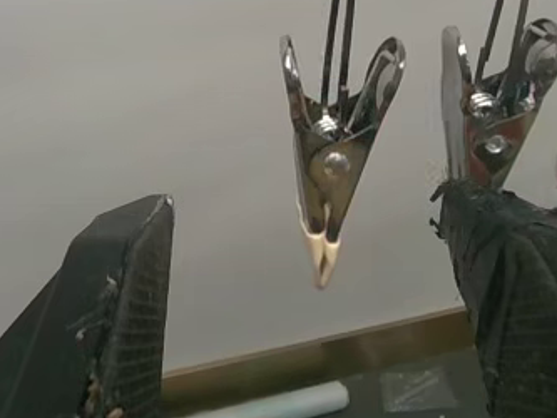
Can you see whether the spot at (328, 390) or the spot at (81, 254) is farther from the camera?
The spot at (328, 390)
between the spot at (54, 326) and the spot at (474, 311) which is further from camera
The spot at (474, 311)
Checking: how far is the spot at (69, 326) from my camera right now?
2.7 inches
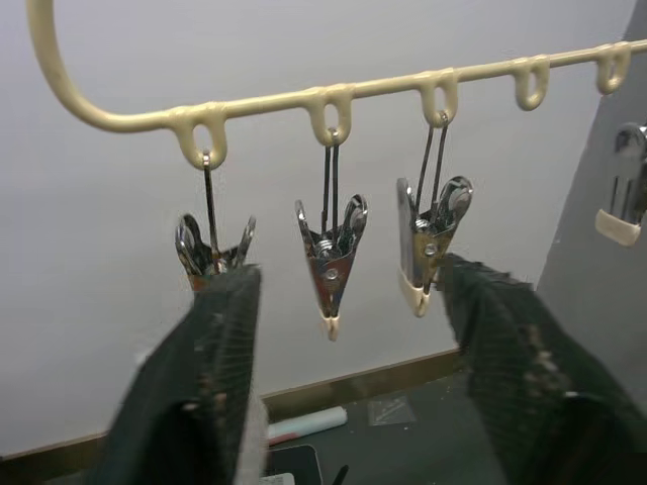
between the spot at (337, 389) and the spot at (606, 84) which is further from camera
The spot at (337, 389)
Checking: how far is the spot at (542, 67) from my camera right now?
7.0 inches
